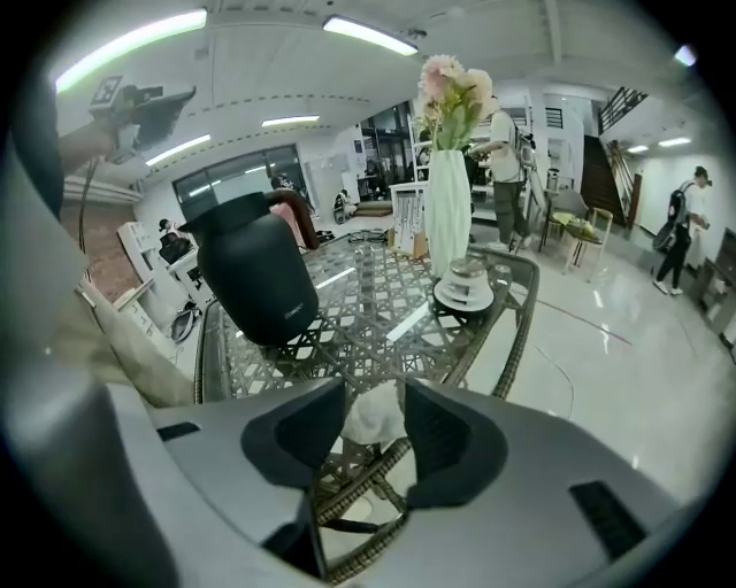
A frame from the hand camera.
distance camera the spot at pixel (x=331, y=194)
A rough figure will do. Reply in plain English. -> The spot at pixel (x=331, y=194) sits about 4.7m away.
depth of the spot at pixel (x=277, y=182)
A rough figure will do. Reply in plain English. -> Depth: 2.3m.
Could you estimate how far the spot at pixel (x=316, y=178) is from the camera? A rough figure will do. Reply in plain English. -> I'd say 4.3m.
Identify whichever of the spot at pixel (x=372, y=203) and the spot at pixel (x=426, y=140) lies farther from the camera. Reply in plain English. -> The spot at pixel (x=372, y=203), it's more distant.
